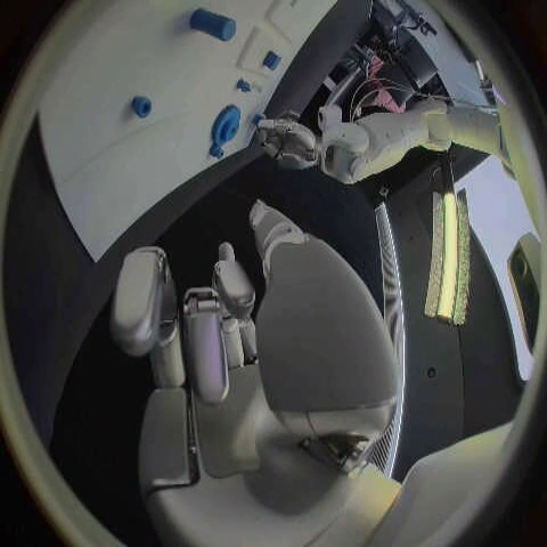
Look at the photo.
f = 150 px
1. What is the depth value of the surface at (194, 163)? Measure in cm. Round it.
About 22 cm.
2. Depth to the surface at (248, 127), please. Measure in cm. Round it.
About 29 cm.
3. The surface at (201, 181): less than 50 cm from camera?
Yes.
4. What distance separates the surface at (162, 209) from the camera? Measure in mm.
About 224 mm.
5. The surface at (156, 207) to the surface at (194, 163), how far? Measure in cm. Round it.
About 9 cm.
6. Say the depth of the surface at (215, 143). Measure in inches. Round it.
About 9 in.
